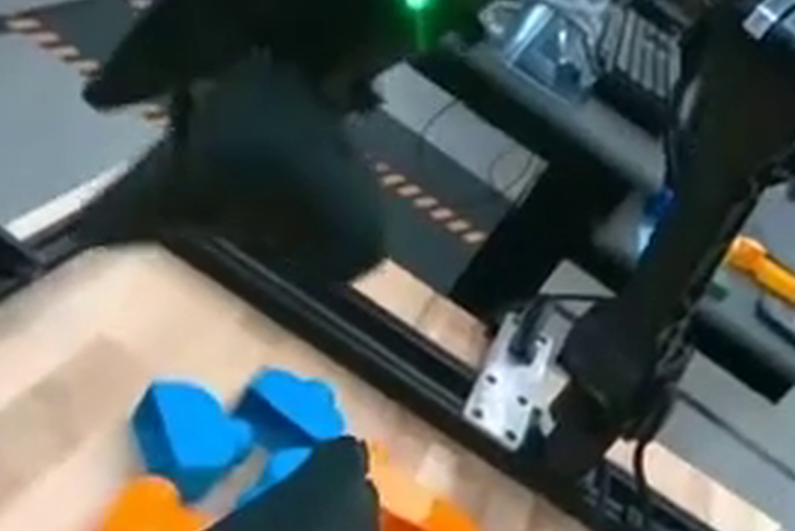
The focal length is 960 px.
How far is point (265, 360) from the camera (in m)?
0.669
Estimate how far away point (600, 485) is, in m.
0.752
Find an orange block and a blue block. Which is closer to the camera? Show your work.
Orange block: at (155, 523), depth ≈ 47.8 cm
Blue block: at (194, 443), depth ≈ 53.0 cm
Comparison: 47.8 < 53.0
Answer: orange block
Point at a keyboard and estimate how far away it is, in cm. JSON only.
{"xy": [636, 84], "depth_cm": 113.9}
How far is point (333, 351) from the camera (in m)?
0.717
